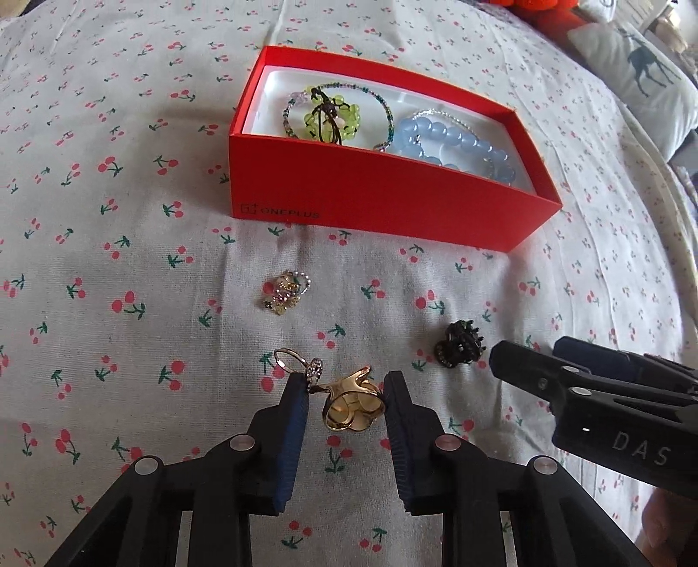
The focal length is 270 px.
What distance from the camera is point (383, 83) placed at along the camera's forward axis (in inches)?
6.75

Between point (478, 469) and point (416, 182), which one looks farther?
point (416, 182)

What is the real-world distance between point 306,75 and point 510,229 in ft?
0.501

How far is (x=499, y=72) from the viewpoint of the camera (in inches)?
12.25

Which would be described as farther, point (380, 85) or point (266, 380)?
point (380, 85)

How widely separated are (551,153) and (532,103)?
0.105m

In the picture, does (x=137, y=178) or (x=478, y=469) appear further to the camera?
(x=137, y=178)

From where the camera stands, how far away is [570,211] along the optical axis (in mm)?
237

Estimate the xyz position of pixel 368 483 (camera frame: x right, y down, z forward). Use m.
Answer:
(0.008, 0.083, 0.123)

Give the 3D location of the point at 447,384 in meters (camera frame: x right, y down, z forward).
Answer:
(0.050, 0.047, 0.154)

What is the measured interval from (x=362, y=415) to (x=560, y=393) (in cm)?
7.3

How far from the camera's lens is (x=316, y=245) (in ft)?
0.535

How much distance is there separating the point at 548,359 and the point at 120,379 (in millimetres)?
186

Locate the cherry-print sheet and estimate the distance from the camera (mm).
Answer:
[131,175], 141 mm

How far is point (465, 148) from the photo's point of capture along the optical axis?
0.573 feet

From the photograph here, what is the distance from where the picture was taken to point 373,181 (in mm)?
138

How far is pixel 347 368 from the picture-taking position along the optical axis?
0.146 m

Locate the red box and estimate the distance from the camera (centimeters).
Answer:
(384,210), 15.7 centimeters

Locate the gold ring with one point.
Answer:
[351,404]

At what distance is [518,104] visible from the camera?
292mm
